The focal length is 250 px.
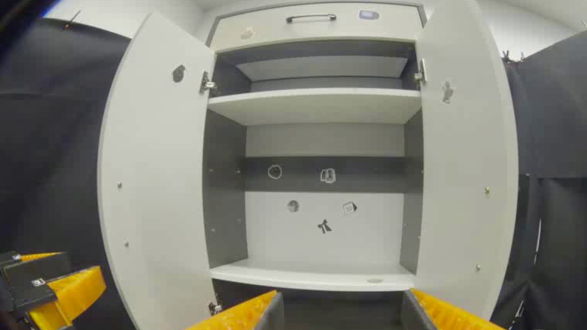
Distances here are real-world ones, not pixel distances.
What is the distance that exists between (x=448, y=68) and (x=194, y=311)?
68.3 centimetres

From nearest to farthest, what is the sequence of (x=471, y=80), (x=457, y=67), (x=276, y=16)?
1. (x=471, y=80)
2. (x=457, y=67)
3. (x=276, y=16)

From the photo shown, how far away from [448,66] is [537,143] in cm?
93.6

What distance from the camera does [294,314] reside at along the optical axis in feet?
1.962

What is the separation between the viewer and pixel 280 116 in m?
0.671

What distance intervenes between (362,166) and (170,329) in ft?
2.179

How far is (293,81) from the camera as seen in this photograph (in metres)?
0.758

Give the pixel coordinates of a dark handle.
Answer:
(311,16)

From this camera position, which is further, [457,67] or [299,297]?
[299,297]

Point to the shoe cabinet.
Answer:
[318, 146]

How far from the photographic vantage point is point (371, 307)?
60.7 cm

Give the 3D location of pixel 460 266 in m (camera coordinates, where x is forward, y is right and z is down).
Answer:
(0.244, 0.216, 0.146)

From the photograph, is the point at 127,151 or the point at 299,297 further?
the point at 299,297

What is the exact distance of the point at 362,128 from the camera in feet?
2.310

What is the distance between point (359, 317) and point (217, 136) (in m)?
0.673

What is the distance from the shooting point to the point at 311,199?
72.2 centimetres

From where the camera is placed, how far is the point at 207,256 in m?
0.504

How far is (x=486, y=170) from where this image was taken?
8.34 inches

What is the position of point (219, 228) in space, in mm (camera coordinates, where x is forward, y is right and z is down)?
(583, -189, 171)
